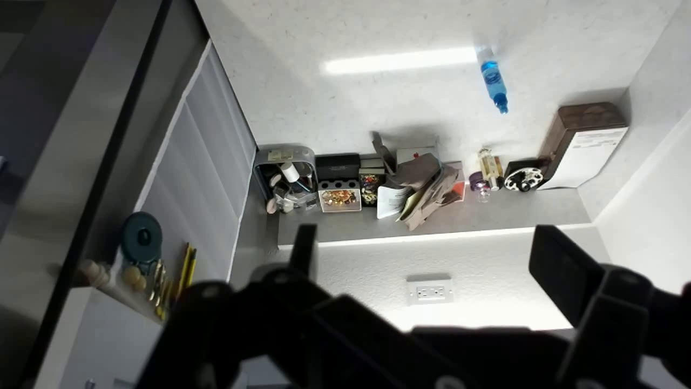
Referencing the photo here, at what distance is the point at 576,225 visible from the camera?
3.390 feet

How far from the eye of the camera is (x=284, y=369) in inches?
4.34

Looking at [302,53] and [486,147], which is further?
[486,147]

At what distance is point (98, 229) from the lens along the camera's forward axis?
39.6 centimetres

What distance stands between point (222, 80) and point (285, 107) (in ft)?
0.475

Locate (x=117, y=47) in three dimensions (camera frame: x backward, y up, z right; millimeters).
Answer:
(-462, 172, -269)

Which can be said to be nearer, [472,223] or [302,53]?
[302,53]

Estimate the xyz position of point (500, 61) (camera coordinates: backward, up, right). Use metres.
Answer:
(-0.777, 0.261, 0.298)

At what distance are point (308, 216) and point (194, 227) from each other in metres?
0.535

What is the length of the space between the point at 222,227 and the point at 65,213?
0.350 m

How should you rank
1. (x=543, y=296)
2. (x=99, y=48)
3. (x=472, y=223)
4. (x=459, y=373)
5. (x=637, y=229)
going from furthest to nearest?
(x=472, y=223)
(x=543, y=296)
(x=637, y=229)
(x=99, y=48)
(x=459, y=373)

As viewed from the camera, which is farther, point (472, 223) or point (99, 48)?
point (472, 223)

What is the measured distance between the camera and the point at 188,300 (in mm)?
104

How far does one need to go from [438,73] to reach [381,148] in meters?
0.240

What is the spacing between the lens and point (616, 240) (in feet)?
3.125

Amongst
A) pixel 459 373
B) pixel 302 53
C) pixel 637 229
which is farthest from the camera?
pixel 637 229

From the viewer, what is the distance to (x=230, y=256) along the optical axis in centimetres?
73.4

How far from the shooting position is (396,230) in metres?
1.064

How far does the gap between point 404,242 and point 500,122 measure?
0.383 metres

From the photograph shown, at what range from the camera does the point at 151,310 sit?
1.447 feet

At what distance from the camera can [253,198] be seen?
0.970 meters

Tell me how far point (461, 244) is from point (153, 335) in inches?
32.35

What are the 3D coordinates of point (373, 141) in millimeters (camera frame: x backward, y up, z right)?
(-959, 129, 60)
